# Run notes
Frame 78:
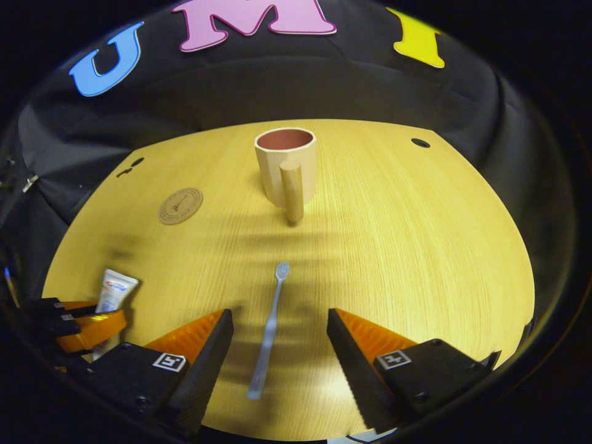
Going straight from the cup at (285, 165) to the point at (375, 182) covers 18.6 centimeters.
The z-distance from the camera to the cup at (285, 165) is 19.0 centimeters.
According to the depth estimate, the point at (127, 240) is 25.7 centimeters from the camera.
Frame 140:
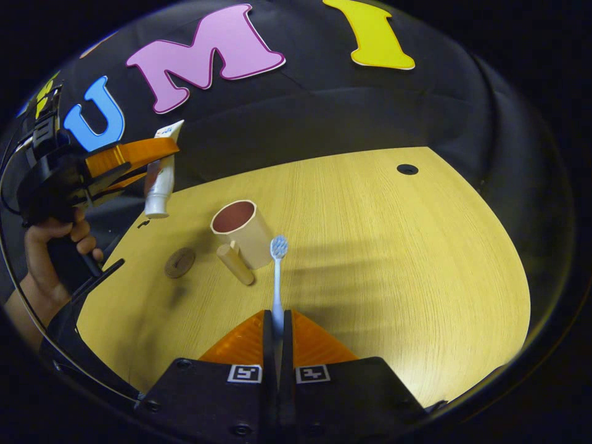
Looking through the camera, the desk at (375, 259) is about 27.3 centimeters away.
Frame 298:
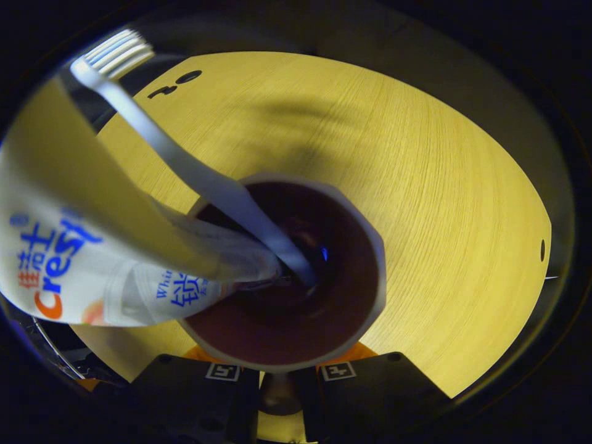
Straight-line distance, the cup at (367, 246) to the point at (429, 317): 17.6 centimeters.
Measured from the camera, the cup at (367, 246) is 6.7 centimeters away.
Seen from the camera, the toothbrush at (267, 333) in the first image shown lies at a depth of 16.7 centimeters.
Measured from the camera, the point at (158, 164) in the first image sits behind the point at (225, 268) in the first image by 20.1 centimeters.
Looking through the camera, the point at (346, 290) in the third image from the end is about 19.6 centimeters away.
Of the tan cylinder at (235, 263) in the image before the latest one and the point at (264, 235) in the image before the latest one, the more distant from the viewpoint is the point at (264, 235) in the image before the latest one.
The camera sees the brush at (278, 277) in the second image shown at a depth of 16.0 centimeters.
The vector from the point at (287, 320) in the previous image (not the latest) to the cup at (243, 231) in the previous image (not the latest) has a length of 17.6 centimeters.
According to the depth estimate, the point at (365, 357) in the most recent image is 6.2 centimeters from the camera.
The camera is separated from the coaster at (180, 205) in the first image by 30.1 centimeters.
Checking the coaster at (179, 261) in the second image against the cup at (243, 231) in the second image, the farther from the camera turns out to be the coaster.
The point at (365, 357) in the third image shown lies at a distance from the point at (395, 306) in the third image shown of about 11.4 centimeters.
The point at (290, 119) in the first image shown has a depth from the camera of 50.4 centimeters.
